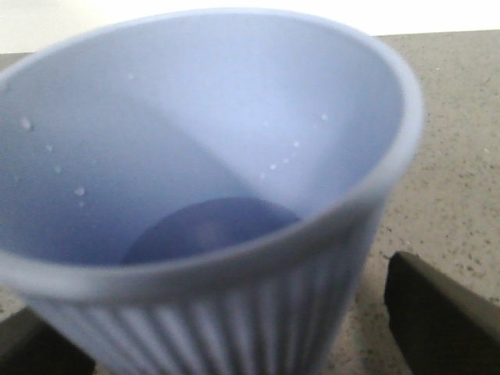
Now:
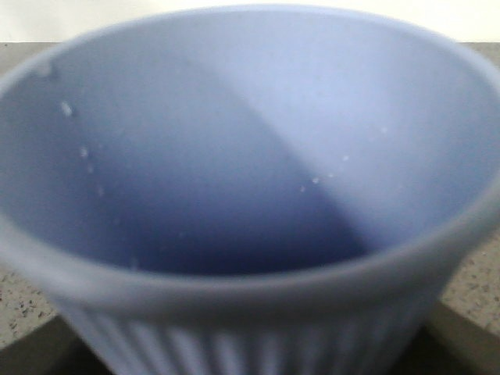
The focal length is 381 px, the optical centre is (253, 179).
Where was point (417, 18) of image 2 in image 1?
[347, 19]
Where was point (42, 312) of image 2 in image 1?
hidden
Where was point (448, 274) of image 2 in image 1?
on the gripper
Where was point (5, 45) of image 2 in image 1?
out of view
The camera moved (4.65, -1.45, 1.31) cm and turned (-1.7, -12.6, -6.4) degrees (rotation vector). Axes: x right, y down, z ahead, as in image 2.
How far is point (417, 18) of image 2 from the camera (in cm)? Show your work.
Same point in image 1: (347, 19)
Lens distortion: small
Corrected for the turn = (347, 19) rotated by (1.7, 12.6, 6.4) degrees = (465, 8)
Shift in x = 465 - 417 = 48 px
Pixels from centre = 465 - 253 = 212 px
Depth = (focal length * move right - pixels from centre * move ahead) / shift = (381 * 4.65 - 212 * 1.31) / 48 = (1771.65 - 277.72) / 48 = 1493.93 / 48 = 31.1 cm
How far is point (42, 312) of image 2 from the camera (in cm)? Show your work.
Same point in image 1: hidden, so can't triangulate
Depth: about 16.4 cm
